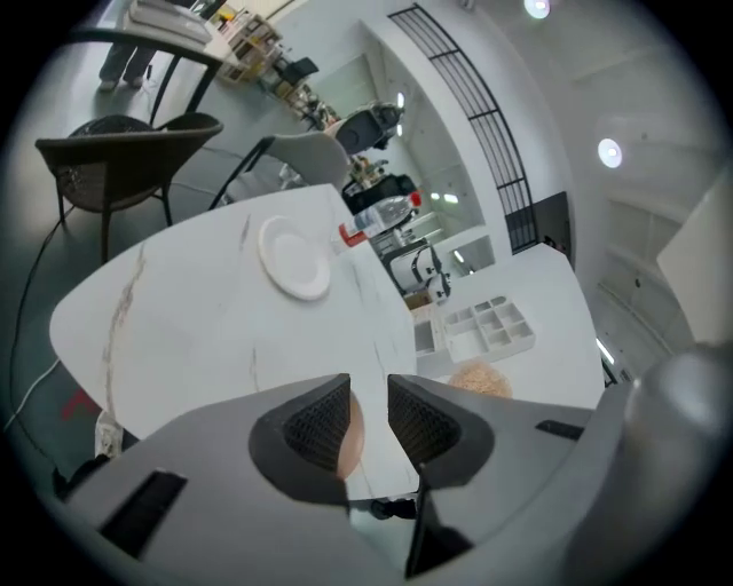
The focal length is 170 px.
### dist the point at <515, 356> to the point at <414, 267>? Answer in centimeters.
199.2 cm.

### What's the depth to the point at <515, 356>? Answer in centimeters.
177.4 cm.

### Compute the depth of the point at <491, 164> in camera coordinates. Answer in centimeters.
252.6 cm.

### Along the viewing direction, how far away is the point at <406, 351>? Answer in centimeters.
58.0 cm.

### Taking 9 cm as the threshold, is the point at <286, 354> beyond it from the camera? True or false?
True.

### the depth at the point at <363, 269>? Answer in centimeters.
51.0 cm.

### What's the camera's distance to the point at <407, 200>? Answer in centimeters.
32.6 cm.

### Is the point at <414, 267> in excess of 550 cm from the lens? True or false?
False.

